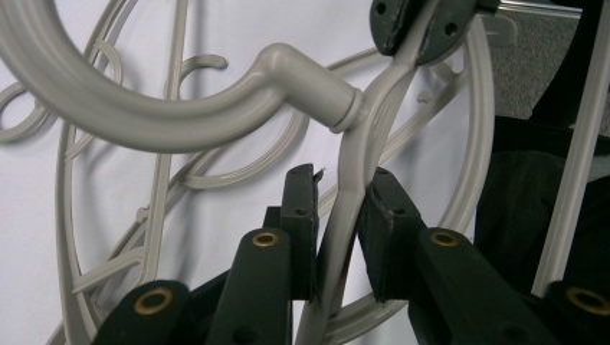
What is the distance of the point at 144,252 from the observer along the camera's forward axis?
0.185 metres

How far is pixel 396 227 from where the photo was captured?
0.074 m

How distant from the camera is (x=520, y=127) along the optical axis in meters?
0.300

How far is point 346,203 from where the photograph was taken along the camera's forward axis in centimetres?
8.4

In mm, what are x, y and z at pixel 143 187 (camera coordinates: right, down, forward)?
(-125, 12, 240)

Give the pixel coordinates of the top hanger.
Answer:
[353,187]

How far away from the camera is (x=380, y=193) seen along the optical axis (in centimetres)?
8.5

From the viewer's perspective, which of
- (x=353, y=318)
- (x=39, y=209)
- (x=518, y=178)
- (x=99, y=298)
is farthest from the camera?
(x=518, y=178)

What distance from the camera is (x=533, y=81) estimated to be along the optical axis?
817mm

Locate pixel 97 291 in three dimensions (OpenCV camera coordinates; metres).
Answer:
(-0.131, 0.075, 0.194)

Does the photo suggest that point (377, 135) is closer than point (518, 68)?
Yes

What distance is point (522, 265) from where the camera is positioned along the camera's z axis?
258 mm

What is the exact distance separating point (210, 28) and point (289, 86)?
0.259 metres

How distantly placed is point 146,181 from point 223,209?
2.69 inches

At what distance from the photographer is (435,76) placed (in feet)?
0.805

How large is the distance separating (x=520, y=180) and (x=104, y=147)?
36.1cm

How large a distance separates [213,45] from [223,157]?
0.370 ft

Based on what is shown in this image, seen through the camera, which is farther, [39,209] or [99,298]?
[39,209]
